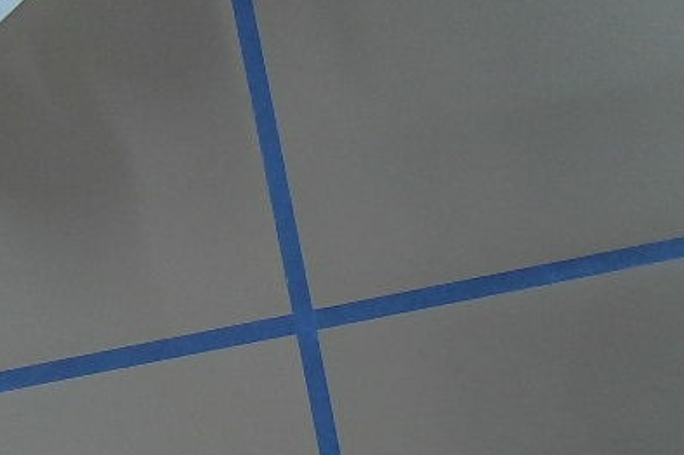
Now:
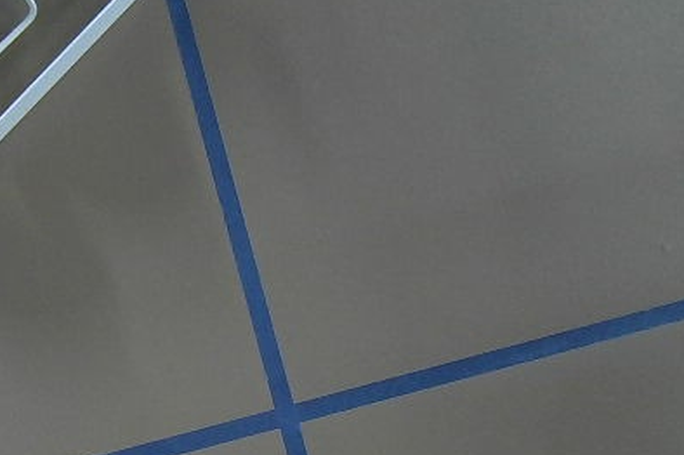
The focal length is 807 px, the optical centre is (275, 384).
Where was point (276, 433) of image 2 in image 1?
[293, 338]
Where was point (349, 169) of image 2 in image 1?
[389, 63]
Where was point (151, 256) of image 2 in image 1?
[172, 142]
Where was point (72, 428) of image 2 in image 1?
[79, 319]
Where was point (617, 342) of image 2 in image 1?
[654, 268]
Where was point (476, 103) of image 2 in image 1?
[530, 1]
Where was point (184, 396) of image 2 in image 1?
[199, 294]
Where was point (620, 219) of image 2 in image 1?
[670, 138]
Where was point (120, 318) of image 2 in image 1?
[136, 207]
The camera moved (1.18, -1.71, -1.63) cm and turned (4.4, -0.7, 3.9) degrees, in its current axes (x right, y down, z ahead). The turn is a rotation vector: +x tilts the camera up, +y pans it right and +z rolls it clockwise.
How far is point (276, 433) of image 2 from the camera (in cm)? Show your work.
Same point in image 1: (293, 338)
Lens distortion: small
With the camera's turn undone = (293, 338) rotated by (-4.4, 0.7, -3.9) degrees = (302, 399)
Disparity in y = 399 - 433 = -34 px
Pixels from centre = 399 - 384 = 15 px
Depth = (focal length * move down - pixels from centre * move ahead) / disparity = (807 * (-1.71) - 15 * (-1.63)) / (-34) = (-1379.97 - (-24.45)) / (-34) = -1355.52 / (-34) = 39.9 cm
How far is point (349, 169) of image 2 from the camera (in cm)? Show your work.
Same point in image 1: (389, 63)
Lens distortion: small
With the camera's turn undone = (389, 63) rotated by (-4.4, 0.7, -3.9) degrees = (376, 125)
Disparity in y = 125 - 169 = -44 px
Pixels from centre = 125 - 384 = -259 px
Depth = (focal length * move down - pixels from centre * move ahead) / disparity = (807 * (-1.71) - (-259) * (-1.63)) / (-44) = (-1379.97 - 422.17) / (-44) = -1802.14 / (-44) = 41.0 cm
